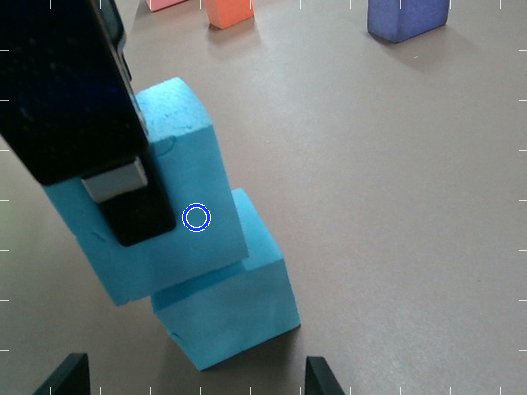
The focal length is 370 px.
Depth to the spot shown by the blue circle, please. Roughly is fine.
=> 0.14 meters.
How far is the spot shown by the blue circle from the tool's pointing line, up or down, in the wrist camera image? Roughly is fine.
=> 0.07 meters up.
